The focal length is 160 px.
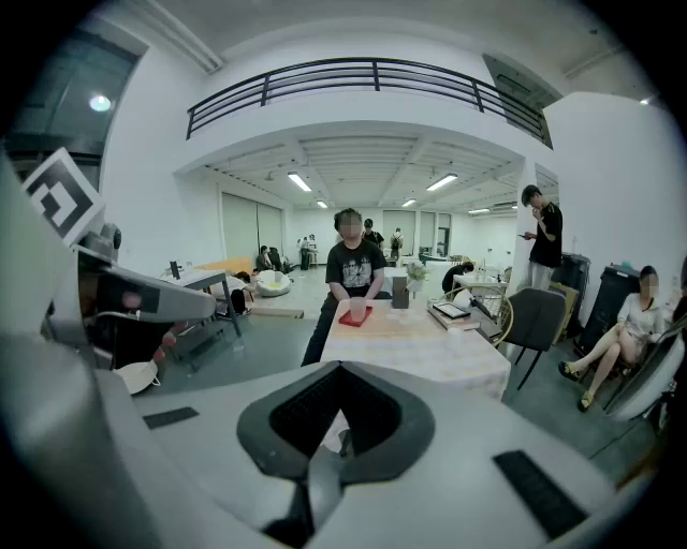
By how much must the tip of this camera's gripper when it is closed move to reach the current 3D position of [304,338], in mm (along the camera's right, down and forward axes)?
(-418, 576, 1551)

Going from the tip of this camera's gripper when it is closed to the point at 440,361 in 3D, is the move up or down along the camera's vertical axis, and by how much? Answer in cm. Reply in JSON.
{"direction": "down", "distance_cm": 19.8}

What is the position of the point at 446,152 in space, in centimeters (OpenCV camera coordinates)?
(183.2, -228.8, 217.0)

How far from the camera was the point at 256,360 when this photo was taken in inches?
50.01

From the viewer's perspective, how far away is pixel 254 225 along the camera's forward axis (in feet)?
13.362

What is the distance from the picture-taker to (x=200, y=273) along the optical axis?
4.245 ft

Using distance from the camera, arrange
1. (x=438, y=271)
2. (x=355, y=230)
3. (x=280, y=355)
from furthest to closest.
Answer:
(x=438, y=271)
(x=280, y=355)
(x=355, y=230)

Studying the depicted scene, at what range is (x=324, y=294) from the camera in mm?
3634

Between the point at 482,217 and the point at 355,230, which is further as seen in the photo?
the point at 482,217

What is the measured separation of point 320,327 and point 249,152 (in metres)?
2.955

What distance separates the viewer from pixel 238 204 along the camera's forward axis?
3344 mm

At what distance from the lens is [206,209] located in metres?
2.402

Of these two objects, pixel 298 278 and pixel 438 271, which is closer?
pixel 438 271

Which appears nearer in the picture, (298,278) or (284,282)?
(284,282)

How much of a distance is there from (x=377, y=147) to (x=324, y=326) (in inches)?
116.36

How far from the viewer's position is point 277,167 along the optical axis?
274.0cm

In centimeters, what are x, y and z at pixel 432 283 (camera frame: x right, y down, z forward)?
(224.8, 9.4, 382.7)

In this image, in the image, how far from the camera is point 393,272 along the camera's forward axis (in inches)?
99.20

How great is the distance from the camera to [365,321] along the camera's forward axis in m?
0.710

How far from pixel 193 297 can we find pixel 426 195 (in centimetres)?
613.1

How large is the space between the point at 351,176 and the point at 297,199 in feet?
7.976

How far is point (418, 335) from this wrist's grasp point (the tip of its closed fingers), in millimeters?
574

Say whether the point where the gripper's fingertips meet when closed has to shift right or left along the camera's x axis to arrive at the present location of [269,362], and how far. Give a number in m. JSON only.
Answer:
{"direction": "left", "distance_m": 0.644}

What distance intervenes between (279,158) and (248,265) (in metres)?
2.522

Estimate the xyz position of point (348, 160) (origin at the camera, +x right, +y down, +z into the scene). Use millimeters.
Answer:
(87, -2353, 2749)

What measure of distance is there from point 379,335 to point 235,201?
14.195 feet

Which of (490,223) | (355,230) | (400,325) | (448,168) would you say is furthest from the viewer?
(490,223)
